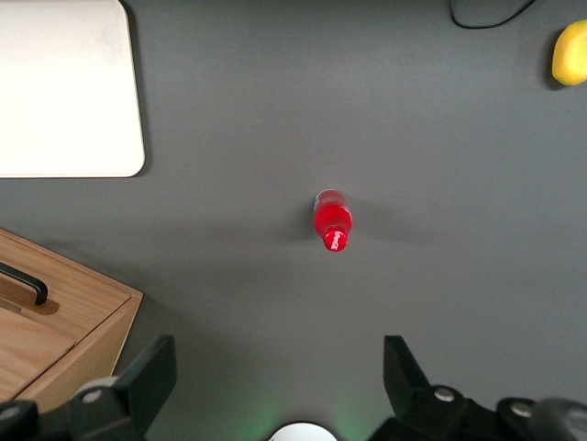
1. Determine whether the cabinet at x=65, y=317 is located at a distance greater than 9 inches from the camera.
yes
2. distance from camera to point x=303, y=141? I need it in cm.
around 56.5 centimetres
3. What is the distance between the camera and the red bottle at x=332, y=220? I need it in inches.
around 17.2 inches
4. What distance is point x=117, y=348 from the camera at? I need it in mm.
around 642 millimetres
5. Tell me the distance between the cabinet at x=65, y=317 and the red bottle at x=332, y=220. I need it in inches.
around 16.4 inches
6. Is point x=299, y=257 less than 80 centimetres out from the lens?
yes
